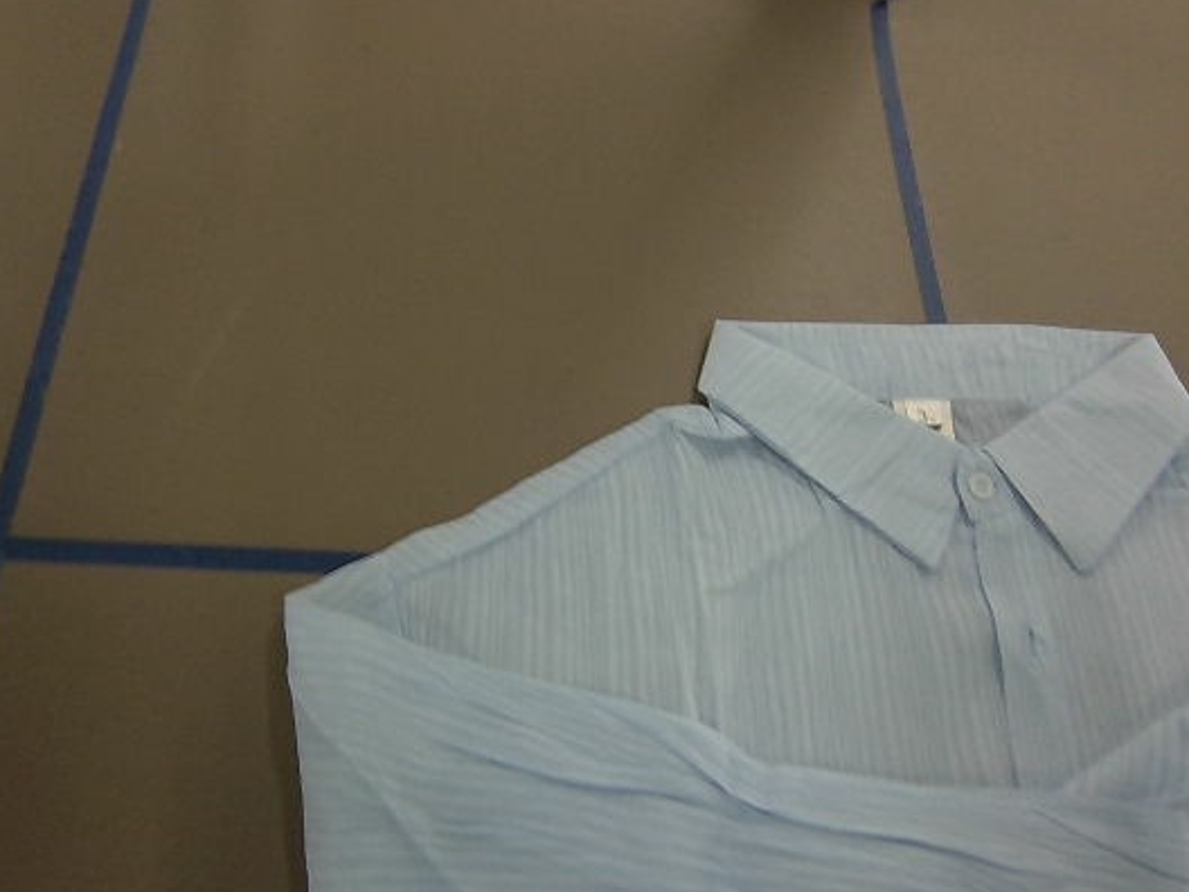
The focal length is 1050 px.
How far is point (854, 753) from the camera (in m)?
0.388
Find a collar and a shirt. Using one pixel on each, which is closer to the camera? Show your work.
Collar: pixel (1111, 417), depth ≈ 46.4 cm
Shirt: pixel (816, 697), depth ≈ 39.7 cm
Compare the depths: 39.7 < 46.4
Answer: shirt
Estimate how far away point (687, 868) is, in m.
0.365
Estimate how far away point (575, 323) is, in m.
0.475
